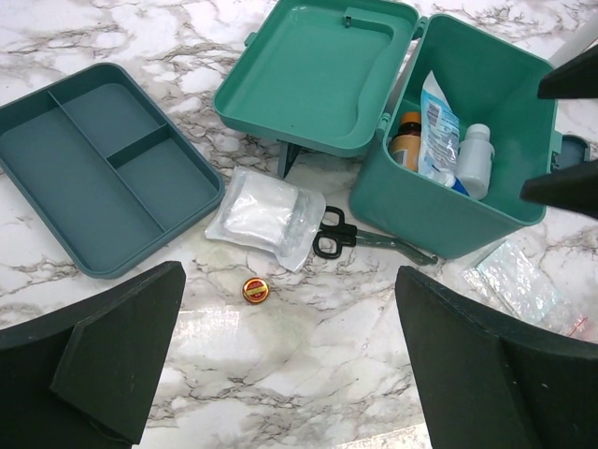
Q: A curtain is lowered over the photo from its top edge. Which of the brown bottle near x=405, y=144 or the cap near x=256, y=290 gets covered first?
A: the brown bottle
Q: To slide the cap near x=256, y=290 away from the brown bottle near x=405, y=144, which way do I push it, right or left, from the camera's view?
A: left
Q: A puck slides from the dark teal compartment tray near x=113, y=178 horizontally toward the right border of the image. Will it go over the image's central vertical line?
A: yes
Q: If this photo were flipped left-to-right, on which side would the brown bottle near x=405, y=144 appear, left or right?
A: left
